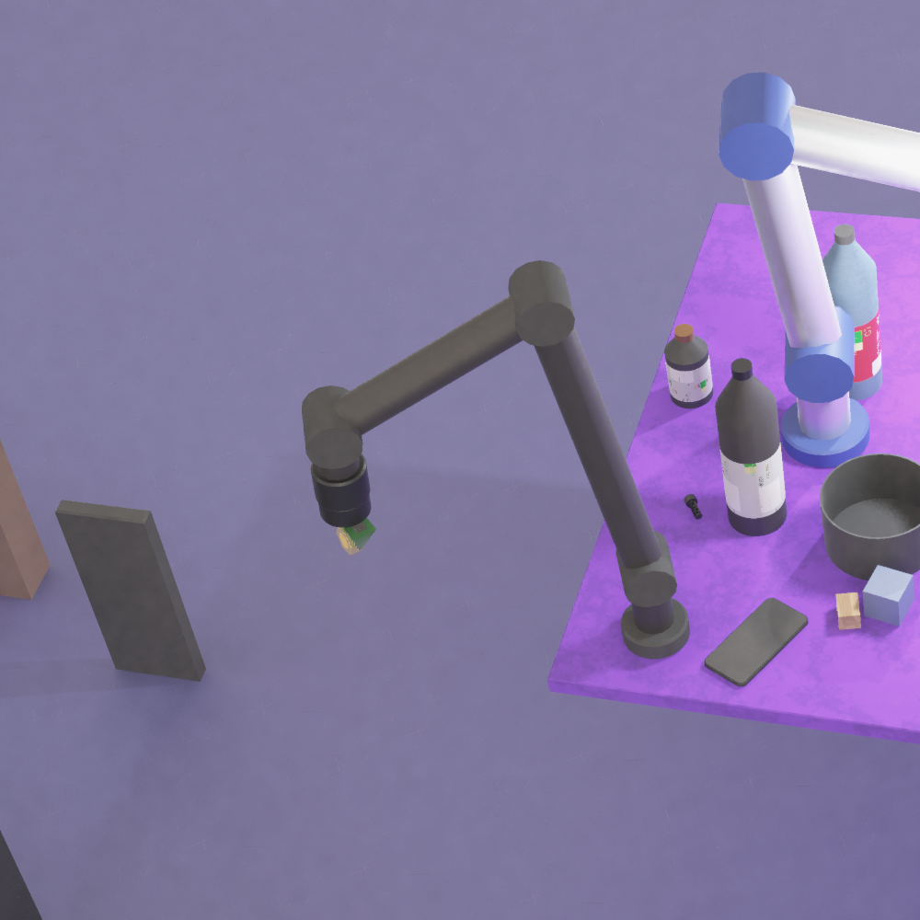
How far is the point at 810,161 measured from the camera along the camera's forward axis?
11.586 ft

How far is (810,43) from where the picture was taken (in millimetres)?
6139

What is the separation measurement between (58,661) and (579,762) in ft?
3.59

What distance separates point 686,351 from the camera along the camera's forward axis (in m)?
3.98

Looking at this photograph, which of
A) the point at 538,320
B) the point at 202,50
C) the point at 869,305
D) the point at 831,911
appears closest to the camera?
the point at 538,320

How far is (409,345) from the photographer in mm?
5616

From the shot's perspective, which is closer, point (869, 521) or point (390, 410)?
point (390, 410)

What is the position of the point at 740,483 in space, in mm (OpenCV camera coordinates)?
(408, 34, 3767)

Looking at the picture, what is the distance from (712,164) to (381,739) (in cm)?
173.3

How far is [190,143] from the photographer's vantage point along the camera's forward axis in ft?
20.48

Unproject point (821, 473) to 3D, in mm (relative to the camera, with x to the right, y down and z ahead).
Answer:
(546, 20, 3910)

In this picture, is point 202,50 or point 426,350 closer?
point 426,350

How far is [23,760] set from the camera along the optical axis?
496.2 cm

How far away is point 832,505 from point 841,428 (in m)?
0.15

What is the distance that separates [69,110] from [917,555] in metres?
3.30

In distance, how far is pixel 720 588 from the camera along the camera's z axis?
148.86 inches

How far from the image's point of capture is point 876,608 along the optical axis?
3676 millimetres
